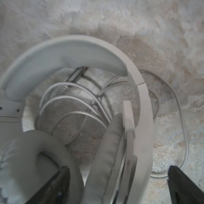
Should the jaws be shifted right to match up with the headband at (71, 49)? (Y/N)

N

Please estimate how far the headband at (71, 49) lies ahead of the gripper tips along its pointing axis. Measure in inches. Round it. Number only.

4

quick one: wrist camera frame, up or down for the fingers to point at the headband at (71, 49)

up

